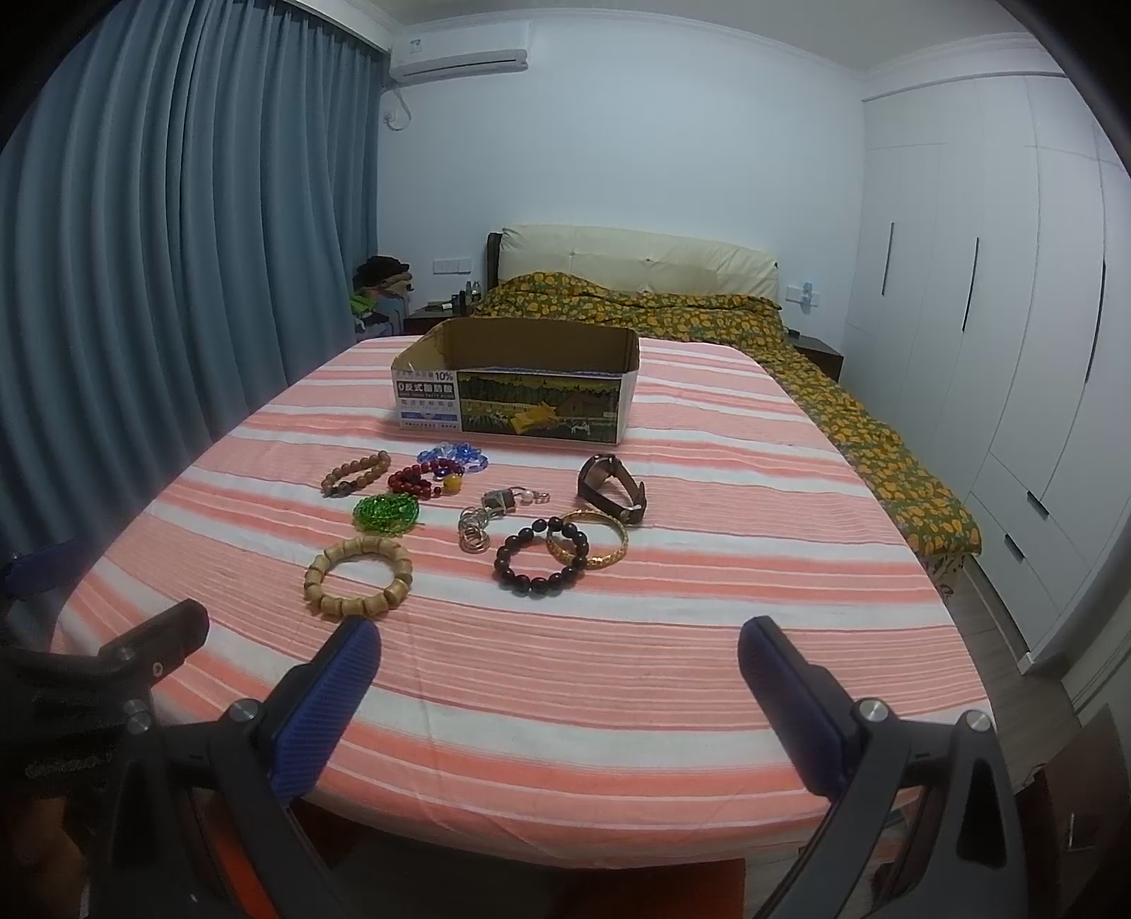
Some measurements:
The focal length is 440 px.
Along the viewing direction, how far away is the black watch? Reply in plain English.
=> Approximately 40.8 cm.
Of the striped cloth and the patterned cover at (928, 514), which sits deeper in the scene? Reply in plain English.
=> The patterned cover, I'd say.
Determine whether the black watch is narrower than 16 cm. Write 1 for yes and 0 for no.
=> 1
